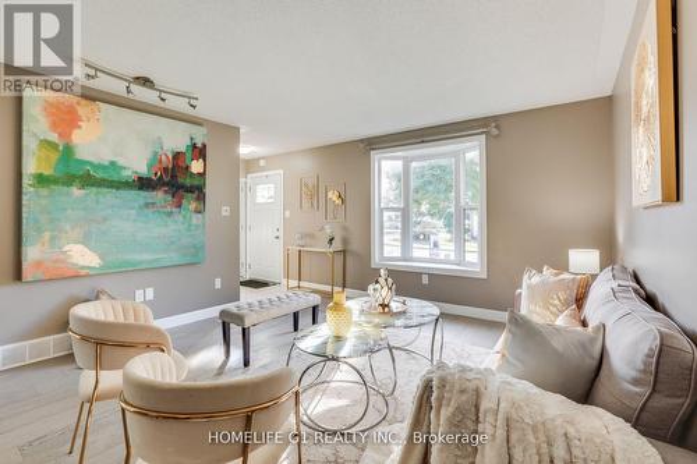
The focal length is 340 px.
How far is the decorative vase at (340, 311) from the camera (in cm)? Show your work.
Edges: (339, 289), (339, 337)
Physical size ~ 30.3 cm
Size in the image = 337 - 289 = 48 px
Distance from the camera = focal length * physical size / size in the image = 340 * 30.3 / 48 = 214.6 cm
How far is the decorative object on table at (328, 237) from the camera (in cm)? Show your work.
Edges: (327, 223), (332, 248)
Physical size ~ 40.7 cm
Size in the image = sqrt((332 - 327)**2 + (248 - 223)**2) = 25 px
Distance from the camera = focal length * physical size / size in the image = 340 * 40.7 / 25 = 553.5 cm
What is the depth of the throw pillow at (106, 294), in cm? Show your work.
Edges: (95, 298), (115, 298)
Physical size ~ 18.4 cm
Size in the image = 115 - 95 = 20 px
Distance from the camera = focal length * physical size / size in the image = 340 * 18.4 / 20 = 312.8 cm
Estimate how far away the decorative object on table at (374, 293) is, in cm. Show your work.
Edges: (374, 282), (374, 306)
Physical size ~ 19.5 cm
Size in the image = 306 - 282 = 24 px
Distance from the camera = focal length * physical size / size in the image = 340 * 19.5 / 24 = 276.2 cm
